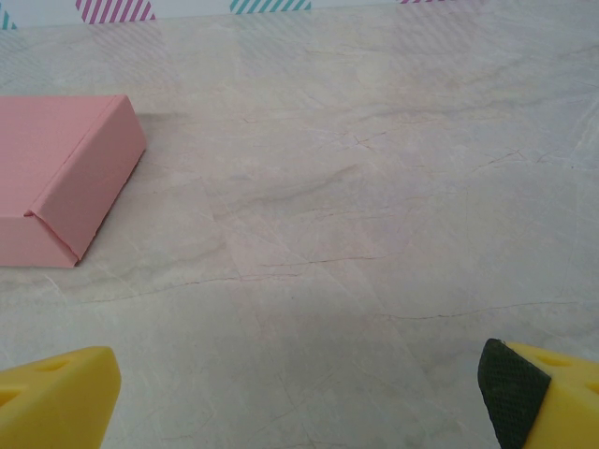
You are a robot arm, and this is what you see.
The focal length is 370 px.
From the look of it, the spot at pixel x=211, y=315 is 179 mm from the camera.
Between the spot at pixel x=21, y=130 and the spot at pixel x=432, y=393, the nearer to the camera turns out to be the spot at pixel x=432, y=393.
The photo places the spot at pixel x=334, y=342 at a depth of 165 mm.
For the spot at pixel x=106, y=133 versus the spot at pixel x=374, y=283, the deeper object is the spot at pixel x=106, y=133.
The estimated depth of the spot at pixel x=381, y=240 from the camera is 197 mm.
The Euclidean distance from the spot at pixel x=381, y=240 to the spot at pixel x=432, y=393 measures 78 mm.
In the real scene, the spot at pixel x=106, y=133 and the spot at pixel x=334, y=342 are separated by 179 mm, point to point.
